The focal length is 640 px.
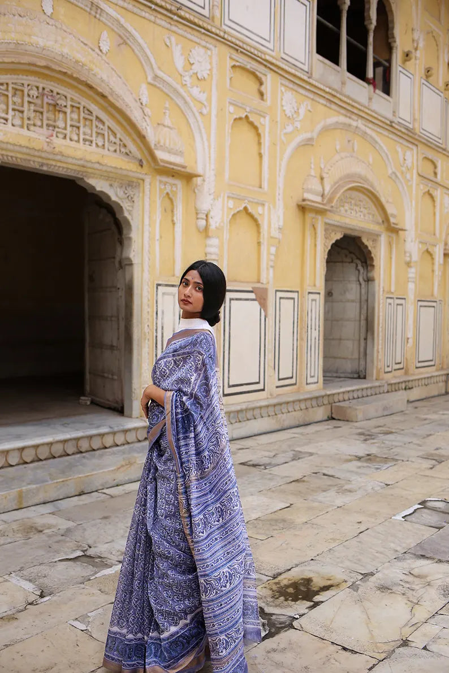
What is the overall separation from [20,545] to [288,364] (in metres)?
3.77

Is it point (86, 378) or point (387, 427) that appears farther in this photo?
point (387, 427)

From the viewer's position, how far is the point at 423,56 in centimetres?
902

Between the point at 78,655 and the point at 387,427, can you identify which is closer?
the point at 78,655

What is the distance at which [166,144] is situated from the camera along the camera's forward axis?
4.88 meters

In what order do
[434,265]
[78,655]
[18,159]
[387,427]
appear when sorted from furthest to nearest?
[434,265] > [387,427] > [18,159] > [78,655]

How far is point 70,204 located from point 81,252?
0.68 m

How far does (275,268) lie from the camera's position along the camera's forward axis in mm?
6258

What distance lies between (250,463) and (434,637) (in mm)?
2749

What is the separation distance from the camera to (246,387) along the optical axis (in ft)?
19.4

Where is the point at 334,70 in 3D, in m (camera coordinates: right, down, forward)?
(1.23, -2.97, 7.14)

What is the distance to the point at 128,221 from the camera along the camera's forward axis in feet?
15.7

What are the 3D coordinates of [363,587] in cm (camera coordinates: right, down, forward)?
(60, 109, 276)

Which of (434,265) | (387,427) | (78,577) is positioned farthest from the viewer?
(434,265)

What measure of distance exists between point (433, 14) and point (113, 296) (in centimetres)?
718

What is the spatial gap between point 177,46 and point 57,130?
4.81ft

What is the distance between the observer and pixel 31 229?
7.92m

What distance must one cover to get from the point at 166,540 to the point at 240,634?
1.22 feet

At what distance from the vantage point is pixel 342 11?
23.8 ft

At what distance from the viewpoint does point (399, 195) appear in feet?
27.9

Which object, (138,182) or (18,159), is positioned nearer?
(18,159)

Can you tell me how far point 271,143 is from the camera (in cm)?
612

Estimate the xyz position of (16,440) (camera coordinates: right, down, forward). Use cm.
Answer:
(-129, 65, 398)
